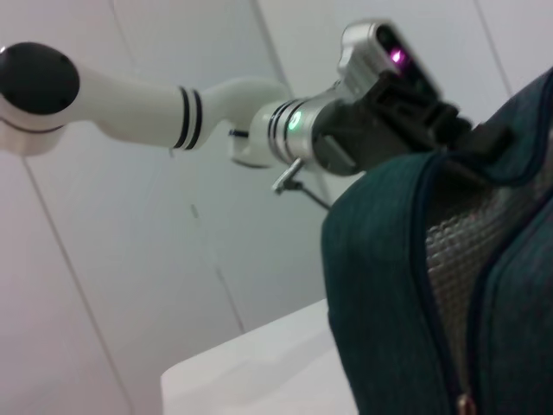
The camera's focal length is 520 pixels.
- Of point (222, 216) and point (340, 163), which lies nearer to the camera?
- point (340, 163)
- Can you tell how far point (195, 327) is from the camera?
- 146 centimetres
- Need to know the nearer one: point (104, 58) or point (301, 338).
- point (301, 338)
- How far back from the lens is point (74, 247)?
- 142 centimetres
- Estimate how far from the lens point (326, 102) is.
- 36 centimetres
- Give me the direct distance from point (301, 338) to point (195, 327).
- 90 centimetres
